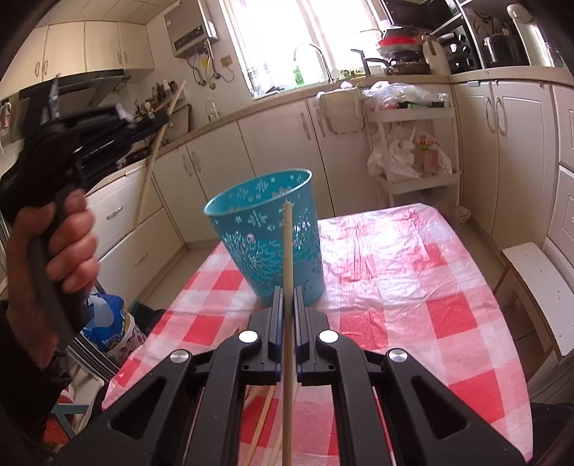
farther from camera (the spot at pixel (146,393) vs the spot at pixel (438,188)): the spot at pixel (438,188)
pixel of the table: (413,287)
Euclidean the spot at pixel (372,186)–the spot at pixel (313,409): 106.3 cm
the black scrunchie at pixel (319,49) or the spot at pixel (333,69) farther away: no black scrunchie in view
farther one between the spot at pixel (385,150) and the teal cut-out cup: the spot at pixel (385,150)
